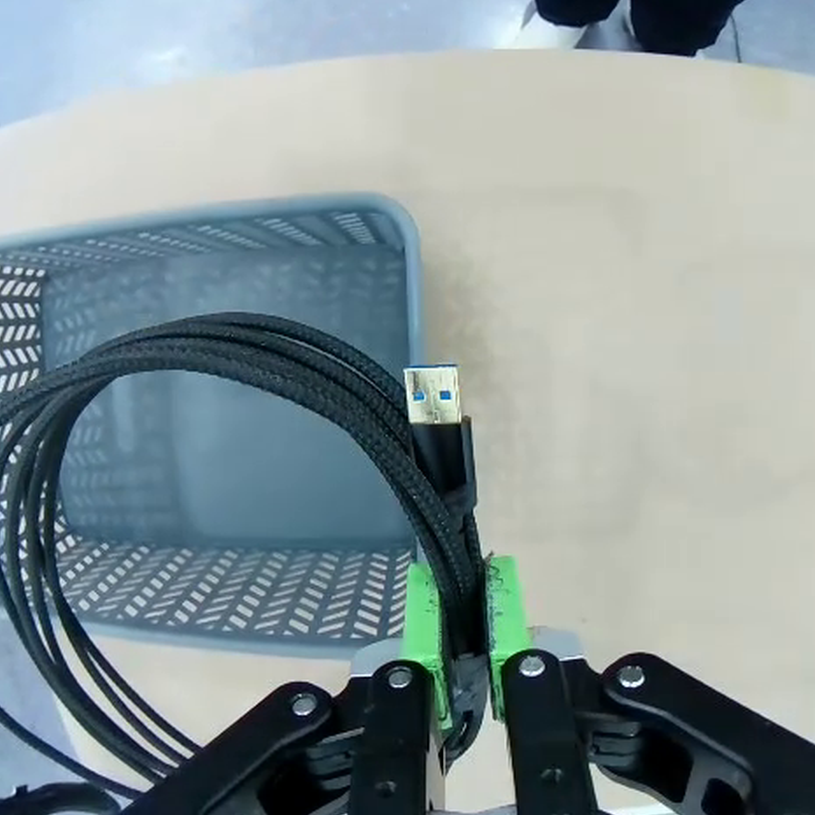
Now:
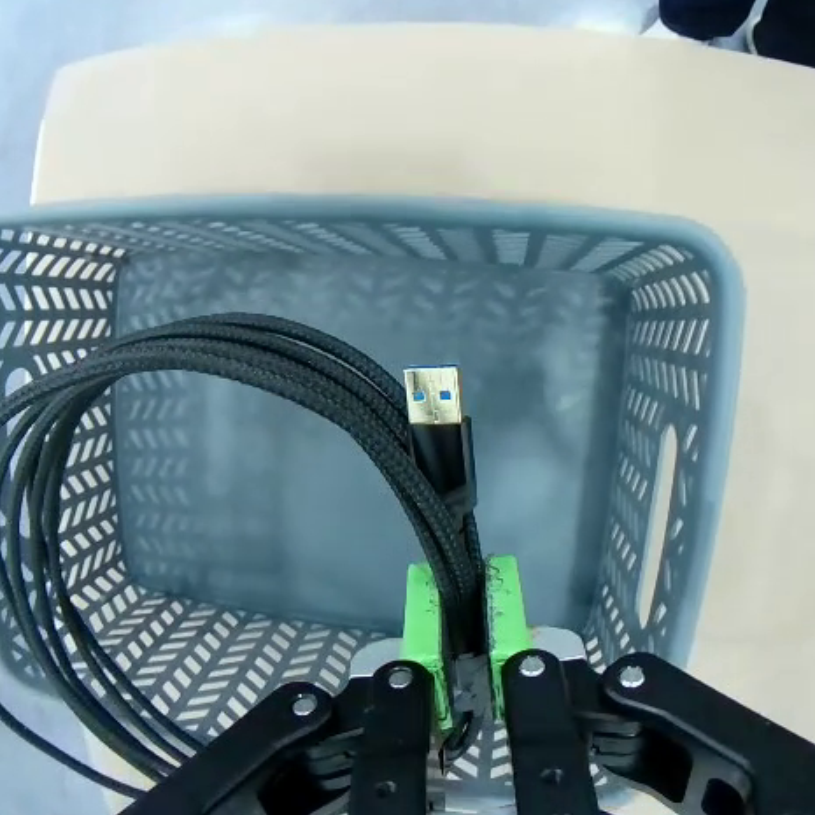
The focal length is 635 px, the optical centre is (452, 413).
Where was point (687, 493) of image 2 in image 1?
hidden
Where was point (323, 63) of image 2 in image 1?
[175, 111]
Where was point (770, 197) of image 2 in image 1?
[530, 162]
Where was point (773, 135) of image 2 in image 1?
[531, 111]
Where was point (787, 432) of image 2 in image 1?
[570, 352]
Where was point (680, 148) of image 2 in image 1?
[449, 135]
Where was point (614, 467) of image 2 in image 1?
hidden
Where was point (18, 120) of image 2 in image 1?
out of view
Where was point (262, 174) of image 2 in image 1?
[137, 201]
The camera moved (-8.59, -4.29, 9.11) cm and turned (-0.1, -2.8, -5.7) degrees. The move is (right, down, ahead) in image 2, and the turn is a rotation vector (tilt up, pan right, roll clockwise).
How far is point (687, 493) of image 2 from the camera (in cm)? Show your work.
Match in image 1: hidden, so can't triangulate
Depth ≈ 21.5 cm
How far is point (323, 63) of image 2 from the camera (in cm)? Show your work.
Match in image 1: (175, 111)
Lens distortion: too large to triangulate
Depth ≈ 30.7 cm
